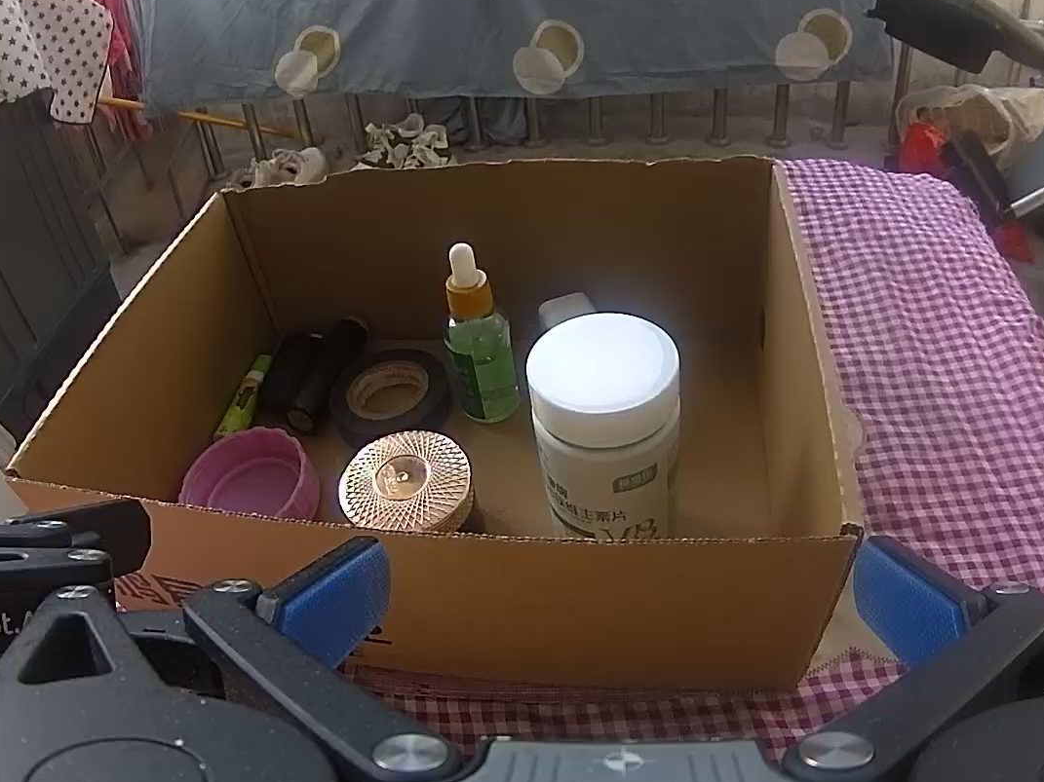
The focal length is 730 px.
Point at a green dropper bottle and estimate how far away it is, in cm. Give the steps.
Pixel: (480, 349)
Edges: (444, 338), (508, 327)
Size in the image = sqrt((508 - 444)^2 + (338 - 327)^2) = 65 px
True size: about 3.0 cm
Depth = focal length * true size / size in the image = 730 * 3.0 / 65 = 33.7 cm
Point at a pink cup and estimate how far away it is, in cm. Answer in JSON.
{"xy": [251, 475], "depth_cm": 33.6}
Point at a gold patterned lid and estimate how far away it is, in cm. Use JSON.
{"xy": [406, 482], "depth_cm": 28.4}
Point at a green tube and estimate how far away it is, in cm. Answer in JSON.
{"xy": [243, 397], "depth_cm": 37.0}
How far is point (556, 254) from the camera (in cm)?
36.5
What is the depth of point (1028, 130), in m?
1.238
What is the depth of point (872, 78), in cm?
143.9
